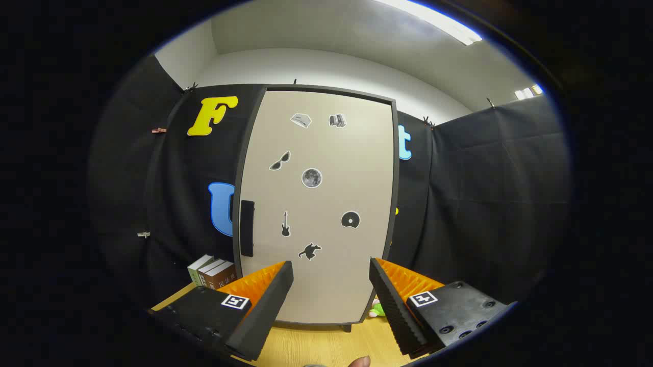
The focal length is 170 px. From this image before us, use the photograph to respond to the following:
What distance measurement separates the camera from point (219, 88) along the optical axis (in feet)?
2.26

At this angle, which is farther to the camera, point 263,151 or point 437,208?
point 437,208

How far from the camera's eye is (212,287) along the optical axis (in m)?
0.37

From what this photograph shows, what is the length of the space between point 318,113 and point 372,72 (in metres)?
1.07

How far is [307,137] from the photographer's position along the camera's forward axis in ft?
1.18

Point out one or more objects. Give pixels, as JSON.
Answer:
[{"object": "wooden table", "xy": [326, 344]}]

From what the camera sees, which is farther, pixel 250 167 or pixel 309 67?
pixel 309 67

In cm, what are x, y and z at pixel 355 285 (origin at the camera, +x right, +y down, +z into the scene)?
(6.6, 28.4, 36.5)

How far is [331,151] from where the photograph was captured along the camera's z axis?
1.201ft

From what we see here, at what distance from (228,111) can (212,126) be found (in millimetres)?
128

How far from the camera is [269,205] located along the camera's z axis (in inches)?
13.68

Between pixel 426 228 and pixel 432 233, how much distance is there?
0.191 feet

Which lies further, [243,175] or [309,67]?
[309,67]

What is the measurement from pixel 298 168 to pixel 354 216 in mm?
176

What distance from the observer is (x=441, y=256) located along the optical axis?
2.453 feet

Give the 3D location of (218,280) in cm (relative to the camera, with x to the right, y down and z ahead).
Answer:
(-38.7, 36.1, 39.9)

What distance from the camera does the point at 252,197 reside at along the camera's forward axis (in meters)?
0.34

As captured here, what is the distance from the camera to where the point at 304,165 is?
358mm
